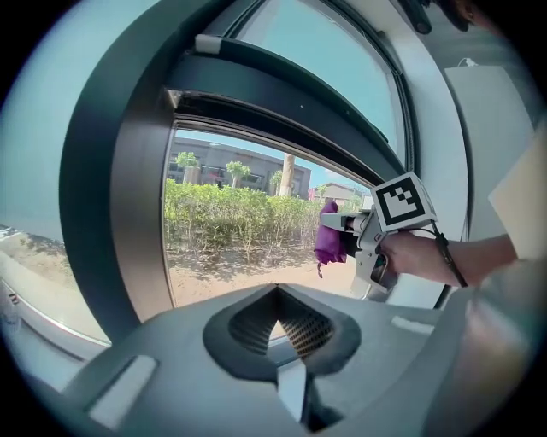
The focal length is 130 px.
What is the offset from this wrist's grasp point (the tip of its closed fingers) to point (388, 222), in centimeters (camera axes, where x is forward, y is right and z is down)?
(2.1, 13.8, -4.9)

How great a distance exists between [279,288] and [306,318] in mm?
32

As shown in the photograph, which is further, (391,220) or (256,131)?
(256,131)

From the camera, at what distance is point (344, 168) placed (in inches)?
11.96

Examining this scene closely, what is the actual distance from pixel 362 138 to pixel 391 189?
0.183 metres

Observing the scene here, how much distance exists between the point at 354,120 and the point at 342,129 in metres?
0.046

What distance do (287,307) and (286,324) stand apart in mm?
20

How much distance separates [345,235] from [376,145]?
26.1cm

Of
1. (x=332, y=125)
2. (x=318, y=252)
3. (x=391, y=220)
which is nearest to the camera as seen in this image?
(x=391, y=220)

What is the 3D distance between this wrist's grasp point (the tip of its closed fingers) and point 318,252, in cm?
17.2

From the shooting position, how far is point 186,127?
16.7 cm

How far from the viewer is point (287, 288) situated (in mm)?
94

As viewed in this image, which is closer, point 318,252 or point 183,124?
point 183,124

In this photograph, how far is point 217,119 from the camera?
0.535 feet

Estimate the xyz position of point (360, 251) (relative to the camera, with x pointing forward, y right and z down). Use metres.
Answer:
(0.198, 0.153, 0.057)

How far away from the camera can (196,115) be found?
0.480 ft

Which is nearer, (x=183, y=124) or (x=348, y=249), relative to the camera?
(x=183, y=124)

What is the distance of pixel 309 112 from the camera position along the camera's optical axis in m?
0.164

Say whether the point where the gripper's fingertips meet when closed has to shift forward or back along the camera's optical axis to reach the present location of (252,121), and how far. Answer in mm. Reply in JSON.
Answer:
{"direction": "forward", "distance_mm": 74}

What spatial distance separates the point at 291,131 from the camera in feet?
0.709

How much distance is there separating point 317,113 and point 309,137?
0.067 metres

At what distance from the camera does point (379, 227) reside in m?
0.143

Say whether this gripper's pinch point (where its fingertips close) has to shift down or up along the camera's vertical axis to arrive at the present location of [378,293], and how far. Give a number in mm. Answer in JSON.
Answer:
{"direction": "down", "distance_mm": 356}

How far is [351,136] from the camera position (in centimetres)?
21.3

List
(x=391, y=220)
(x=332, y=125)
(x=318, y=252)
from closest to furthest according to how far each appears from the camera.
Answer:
(x=391, y=220) < (x=332, y=125) < (x=318, y=252)

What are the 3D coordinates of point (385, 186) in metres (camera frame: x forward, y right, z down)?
(0.138, 0.150, -0.044)

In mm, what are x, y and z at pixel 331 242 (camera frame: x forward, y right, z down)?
(244, 117, 48)
